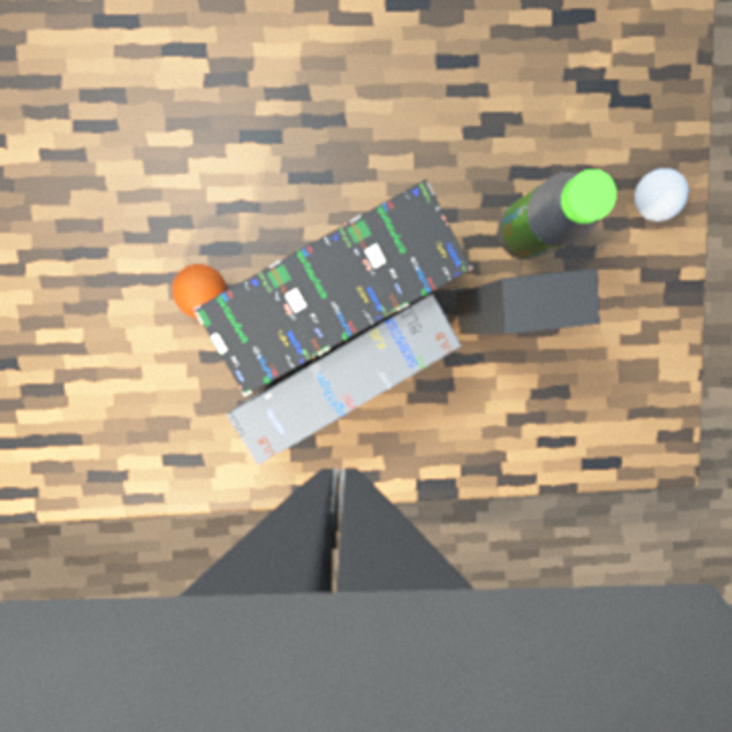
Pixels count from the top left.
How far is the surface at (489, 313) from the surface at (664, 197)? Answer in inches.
8

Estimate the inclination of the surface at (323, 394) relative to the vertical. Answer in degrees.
90

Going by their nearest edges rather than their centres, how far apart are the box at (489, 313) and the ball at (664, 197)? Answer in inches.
4

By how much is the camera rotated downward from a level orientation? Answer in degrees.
86

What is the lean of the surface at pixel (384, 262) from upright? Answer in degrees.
90

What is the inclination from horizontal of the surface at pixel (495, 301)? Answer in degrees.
89

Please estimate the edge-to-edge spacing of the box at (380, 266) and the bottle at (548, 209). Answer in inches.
2

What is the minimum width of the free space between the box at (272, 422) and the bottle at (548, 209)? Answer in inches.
3

